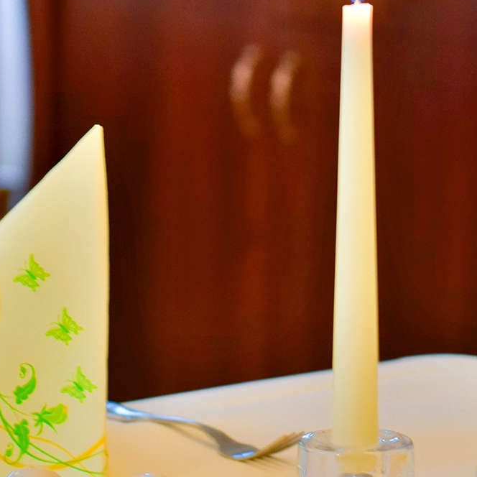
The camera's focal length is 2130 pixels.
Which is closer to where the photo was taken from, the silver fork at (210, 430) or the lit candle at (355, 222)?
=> The lit candle
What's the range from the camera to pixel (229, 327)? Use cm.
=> 252.7 centimetres
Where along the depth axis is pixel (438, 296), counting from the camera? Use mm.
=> 2229 millimetres
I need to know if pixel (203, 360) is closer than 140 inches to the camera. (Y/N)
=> Y
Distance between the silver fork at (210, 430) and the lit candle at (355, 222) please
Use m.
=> 0.221 metres
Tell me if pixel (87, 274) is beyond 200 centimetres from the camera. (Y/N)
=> N
